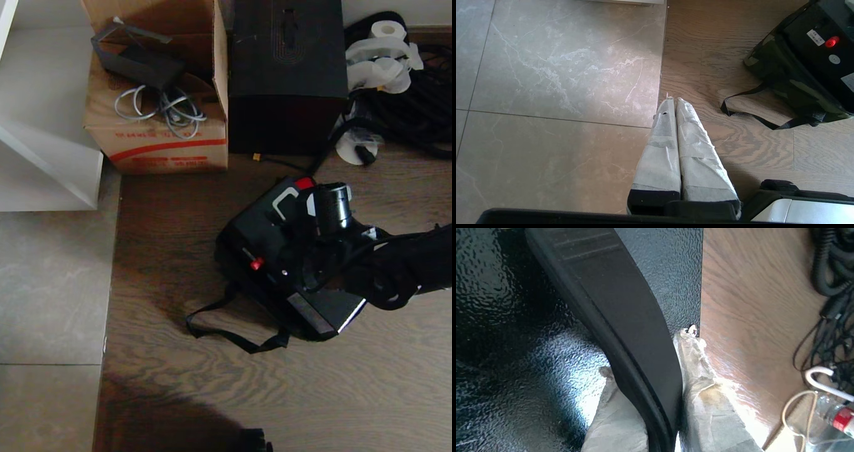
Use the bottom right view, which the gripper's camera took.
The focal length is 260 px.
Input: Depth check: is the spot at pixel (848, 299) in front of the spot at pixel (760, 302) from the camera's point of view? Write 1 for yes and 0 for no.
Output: 0
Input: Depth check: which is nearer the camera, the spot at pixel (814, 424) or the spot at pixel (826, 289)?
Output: the spot at pixel (826, 289)
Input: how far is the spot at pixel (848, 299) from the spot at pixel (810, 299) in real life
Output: ~11.0 cm
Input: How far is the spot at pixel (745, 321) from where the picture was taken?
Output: ~54.2 cm
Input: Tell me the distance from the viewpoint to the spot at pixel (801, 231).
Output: ~52.7 cm
